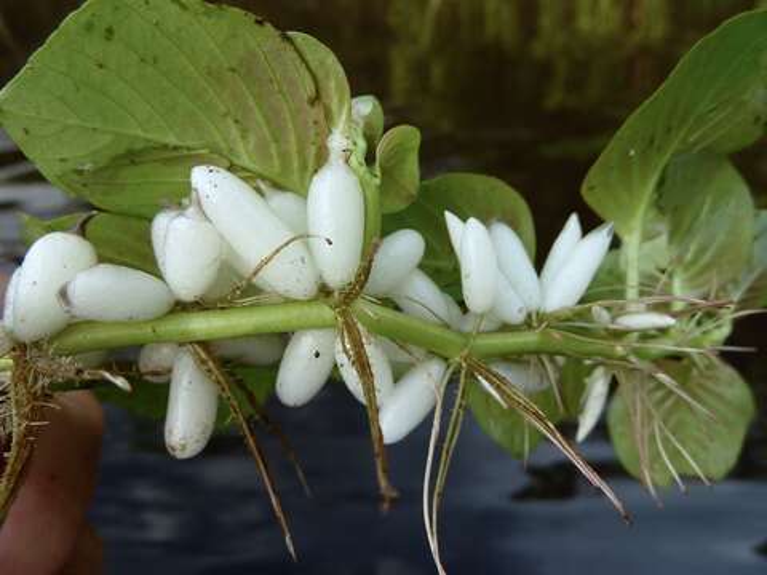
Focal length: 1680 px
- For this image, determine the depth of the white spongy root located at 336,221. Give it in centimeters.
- That's 24.3 centimeters.
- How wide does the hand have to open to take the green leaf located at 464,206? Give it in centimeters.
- 2.4 centimeters or so.
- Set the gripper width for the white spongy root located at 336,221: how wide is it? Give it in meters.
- I'd estimate 0.008 meters.
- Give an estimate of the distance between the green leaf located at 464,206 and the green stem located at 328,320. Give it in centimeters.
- 4.3 centimeters or so.
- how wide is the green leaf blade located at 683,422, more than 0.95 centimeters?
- Yes
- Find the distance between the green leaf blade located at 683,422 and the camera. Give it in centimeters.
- Close to 31.0 centimeters.
